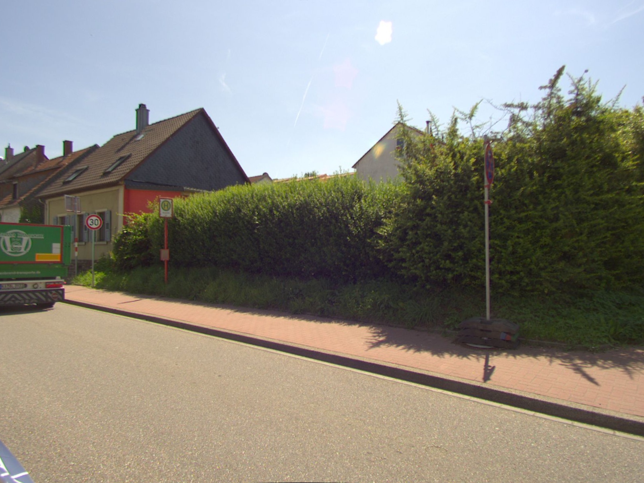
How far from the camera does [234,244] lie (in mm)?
11209

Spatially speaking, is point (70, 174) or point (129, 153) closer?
point (129, 153)

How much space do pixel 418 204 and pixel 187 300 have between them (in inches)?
277

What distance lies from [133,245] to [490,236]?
1337 centimetres

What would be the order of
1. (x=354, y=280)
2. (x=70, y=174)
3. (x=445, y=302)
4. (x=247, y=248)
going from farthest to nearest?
(x=70, y=174) > (x=247, y=248) > (x=354, y=280) > (x=445, y=302)

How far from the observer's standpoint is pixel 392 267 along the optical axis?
8.05 meters

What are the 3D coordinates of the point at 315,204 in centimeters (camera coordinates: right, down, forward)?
(-17, -86, 960)

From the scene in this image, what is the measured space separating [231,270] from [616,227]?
357 inches

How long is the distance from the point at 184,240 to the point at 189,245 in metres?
0.25

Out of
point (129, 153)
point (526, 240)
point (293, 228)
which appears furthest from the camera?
point (129, 153)

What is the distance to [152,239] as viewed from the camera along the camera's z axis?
14.1m

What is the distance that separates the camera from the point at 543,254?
6.68 metres

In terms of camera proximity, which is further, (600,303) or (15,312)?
(15,312)

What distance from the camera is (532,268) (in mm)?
6857

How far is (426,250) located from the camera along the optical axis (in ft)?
23.9

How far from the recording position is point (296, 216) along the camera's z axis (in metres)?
9.69

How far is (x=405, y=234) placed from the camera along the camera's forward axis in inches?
303

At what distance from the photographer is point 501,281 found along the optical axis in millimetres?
6924

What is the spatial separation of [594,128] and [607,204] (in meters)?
1.27

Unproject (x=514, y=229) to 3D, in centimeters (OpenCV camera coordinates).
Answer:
(322, -19, 687)

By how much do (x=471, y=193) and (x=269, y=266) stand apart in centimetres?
556

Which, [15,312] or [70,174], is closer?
[15,312]

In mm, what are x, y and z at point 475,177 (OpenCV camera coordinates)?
(2639, -1074, 7033)
